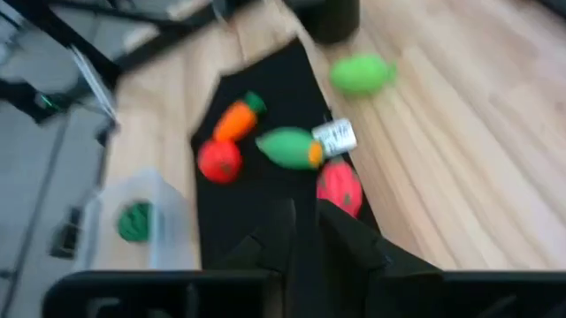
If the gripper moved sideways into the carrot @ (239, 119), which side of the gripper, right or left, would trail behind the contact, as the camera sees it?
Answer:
Right.
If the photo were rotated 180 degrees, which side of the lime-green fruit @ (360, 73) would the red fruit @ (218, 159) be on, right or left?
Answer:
Right.
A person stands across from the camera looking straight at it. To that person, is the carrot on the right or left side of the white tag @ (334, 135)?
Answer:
Right.
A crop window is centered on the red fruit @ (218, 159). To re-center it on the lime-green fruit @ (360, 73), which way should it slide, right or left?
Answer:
Right.
